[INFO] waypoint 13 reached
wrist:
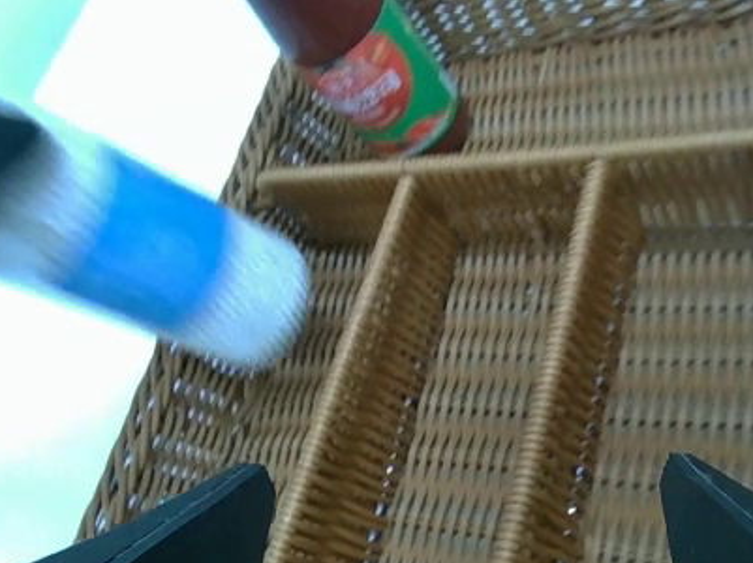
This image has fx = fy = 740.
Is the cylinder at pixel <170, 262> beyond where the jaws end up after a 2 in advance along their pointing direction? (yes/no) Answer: yes
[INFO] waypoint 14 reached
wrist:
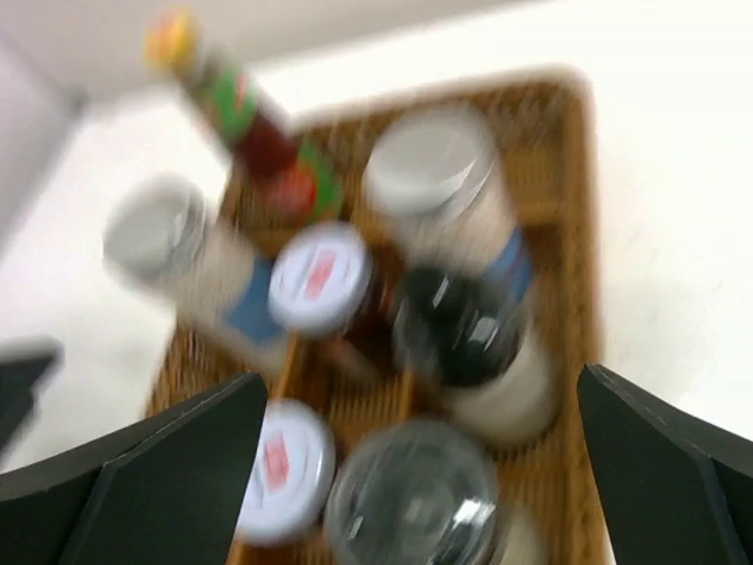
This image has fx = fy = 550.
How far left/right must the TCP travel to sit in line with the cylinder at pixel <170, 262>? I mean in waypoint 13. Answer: left by 4.0 in
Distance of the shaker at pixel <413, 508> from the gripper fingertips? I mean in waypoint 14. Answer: roughly 2.9 in
